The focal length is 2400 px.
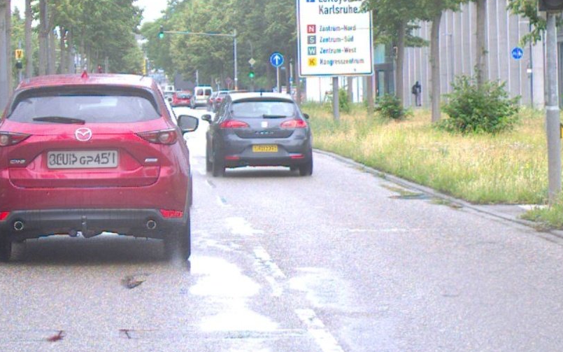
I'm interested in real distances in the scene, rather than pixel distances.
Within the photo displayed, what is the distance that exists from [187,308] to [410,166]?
2567 cm

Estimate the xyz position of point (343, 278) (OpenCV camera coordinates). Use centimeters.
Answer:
(49, 81, 1921)

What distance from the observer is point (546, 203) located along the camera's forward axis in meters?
30.4

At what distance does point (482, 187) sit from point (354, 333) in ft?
58.0

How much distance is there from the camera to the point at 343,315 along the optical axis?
16.0m

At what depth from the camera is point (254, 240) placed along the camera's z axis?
23.9 metres

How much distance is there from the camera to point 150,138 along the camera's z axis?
65.2 ft

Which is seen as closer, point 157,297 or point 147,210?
point 157,297

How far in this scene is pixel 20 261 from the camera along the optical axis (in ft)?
66.6

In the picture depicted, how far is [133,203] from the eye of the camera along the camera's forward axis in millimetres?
19773

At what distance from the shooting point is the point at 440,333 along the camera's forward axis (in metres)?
14.8

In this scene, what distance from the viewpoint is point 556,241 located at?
23476mm

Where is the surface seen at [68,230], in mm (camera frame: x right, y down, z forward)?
(-1769, 452, 19856)

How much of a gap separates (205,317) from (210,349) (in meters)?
1.99

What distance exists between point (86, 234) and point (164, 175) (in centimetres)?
82

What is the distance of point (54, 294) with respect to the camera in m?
17.8

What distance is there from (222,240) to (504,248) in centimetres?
297

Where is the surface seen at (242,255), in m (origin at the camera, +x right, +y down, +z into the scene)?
(-0.36, 0.71, 21.83)

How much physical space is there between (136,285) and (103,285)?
0.25m

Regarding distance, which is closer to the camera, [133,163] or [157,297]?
[157,297]
